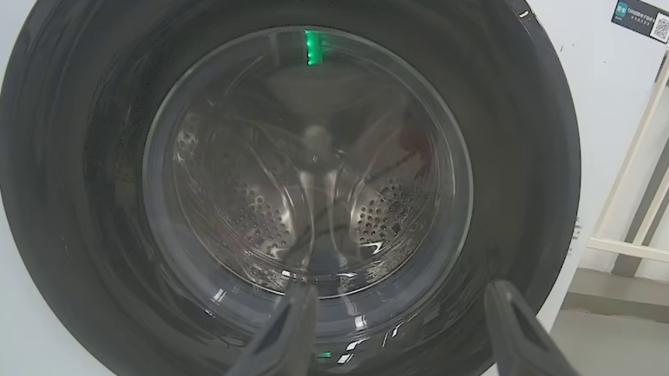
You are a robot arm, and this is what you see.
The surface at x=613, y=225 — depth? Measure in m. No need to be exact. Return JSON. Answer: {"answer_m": 1.57}
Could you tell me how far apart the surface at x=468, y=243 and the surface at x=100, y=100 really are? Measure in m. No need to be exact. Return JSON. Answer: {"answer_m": 0.34}
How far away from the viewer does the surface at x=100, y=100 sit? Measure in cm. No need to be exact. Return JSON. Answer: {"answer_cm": 37}
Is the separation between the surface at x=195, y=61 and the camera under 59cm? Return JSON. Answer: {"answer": true}
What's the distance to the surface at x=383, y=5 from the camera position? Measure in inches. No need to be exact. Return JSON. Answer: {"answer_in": 14}
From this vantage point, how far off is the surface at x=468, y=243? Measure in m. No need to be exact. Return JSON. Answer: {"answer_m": 0.41}
